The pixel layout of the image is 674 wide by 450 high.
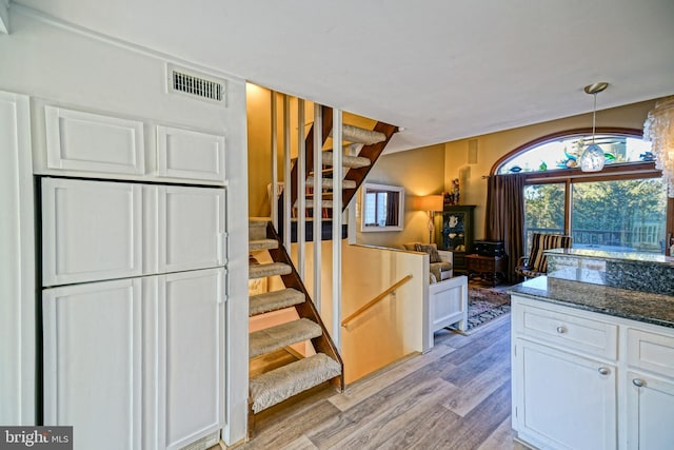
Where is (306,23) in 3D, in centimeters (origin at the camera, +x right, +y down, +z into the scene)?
(-13, -90, 131)

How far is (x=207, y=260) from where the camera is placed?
1727mm

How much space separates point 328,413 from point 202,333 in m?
1.11

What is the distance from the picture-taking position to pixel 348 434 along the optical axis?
192 centimetres

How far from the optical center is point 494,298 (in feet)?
16.8

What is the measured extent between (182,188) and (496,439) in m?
2.49

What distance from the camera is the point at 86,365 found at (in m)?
1.38

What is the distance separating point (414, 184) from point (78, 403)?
6.15m

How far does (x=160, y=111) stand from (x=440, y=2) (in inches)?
56.8

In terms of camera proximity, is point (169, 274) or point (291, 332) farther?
point (291, 332)

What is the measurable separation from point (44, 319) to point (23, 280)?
0.64ft

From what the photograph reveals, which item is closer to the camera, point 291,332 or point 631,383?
point 631,383

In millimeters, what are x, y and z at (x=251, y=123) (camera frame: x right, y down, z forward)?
(-1309, -1542, 4445)

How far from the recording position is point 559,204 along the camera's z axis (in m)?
5.75

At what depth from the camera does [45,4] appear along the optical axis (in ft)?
3.92

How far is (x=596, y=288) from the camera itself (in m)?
1.91

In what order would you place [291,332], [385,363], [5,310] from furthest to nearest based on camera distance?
[385,363] > [291,332] > [5,310]

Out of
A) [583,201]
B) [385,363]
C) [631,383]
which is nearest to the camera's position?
[631,383]

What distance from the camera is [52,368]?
130 cm

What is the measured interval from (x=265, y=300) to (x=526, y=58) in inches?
92.8

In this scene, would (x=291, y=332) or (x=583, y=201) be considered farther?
(x=583, y=201)

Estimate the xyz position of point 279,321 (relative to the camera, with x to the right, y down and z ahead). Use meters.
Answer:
(-0.89, 1.49, 4.50)

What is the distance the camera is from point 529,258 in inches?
229
